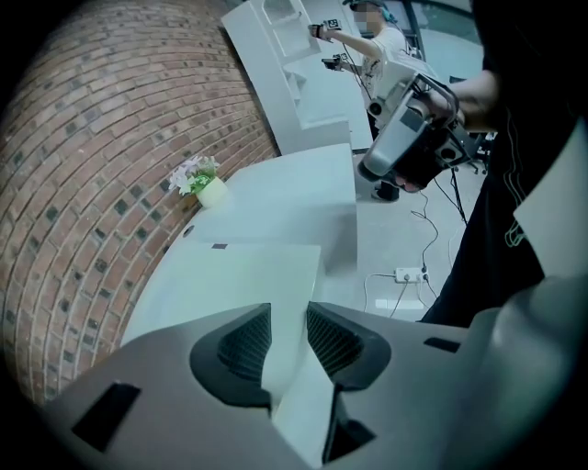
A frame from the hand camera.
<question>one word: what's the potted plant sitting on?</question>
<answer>Table</answer>
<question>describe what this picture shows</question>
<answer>A fisheye view past two black ribbed gripper fingers shows white tables along a brick wall with a potted flower, while people holding handheld devices stand on the right and in the background.</answer>
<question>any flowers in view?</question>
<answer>Yes, there's a bunch of pale flowers in a small pot.</answer>
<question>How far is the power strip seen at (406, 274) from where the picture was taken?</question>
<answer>About 68 centimetres</answer>
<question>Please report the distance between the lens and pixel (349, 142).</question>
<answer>About 88 centimetres</answer>
